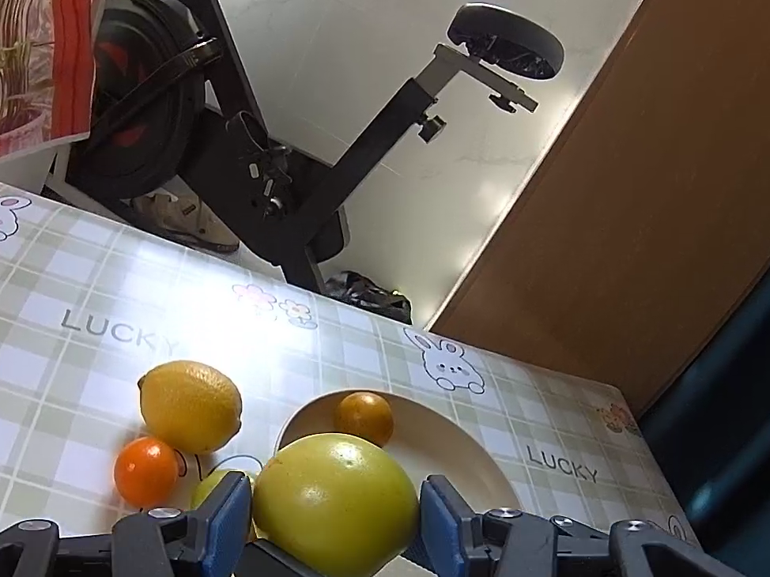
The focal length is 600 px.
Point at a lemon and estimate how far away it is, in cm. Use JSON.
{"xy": [192, 407], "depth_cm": 31.5}
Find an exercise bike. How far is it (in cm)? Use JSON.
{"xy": [166, 43], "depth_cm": 100.1}
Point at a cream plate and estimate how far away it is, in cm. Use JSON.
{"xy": [429, 443], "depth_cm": 42.8}
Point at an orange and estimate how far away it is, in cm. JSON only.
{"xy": [148, 464], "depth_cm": 29.0}
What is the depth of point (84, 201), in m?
1.229
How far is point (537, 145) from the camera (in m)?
1.112
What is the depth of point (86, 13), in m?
0.929
